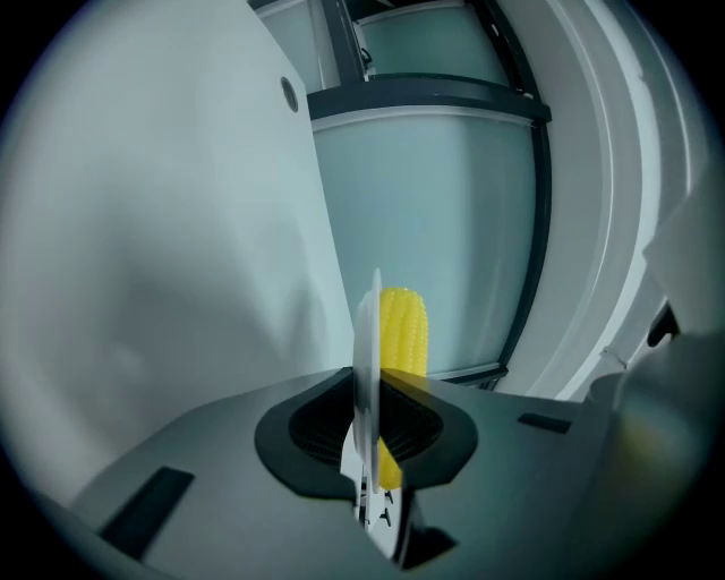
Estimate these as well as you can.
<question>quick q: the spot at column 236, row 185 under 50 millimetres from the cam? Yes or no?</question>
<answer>No</answer>
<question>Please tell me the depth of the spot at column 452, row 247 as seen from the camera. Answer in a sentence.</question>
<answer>The range from the camera to the spot at column 452, row 247 is 709 millimetres.</answer>
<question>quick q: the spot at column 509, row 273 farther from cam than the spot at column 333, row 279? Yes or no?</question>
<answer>Yes</answer>
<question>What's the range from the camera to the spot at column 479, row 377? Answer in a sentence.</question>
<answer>The photo places the spot at column 479, row 377 at a depth of 996 millimetres.</answer>
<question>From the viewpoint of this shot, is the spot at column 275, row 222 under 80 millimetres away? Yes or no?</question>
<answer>No</answer>
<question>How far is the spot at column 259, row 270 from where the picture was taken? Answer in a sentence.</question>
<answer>From the lens, the spot at column 259, row 270 is about 134 millimetres away.</answer>
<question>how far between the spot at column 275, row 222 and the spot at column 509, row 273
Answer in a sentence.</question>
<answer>The segment joining the spot at column 275, row 222 and the spot at column 509, row 273 has a length of 1055 millimetres.</answer>
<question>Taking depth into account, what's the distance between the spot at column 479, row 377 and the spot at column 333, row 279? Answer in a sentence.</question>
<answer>In the real scene, the spot at column 479, row 377 and the spot at column 333, row 279 are separated by 1286 millimetres, point to point.</answer>
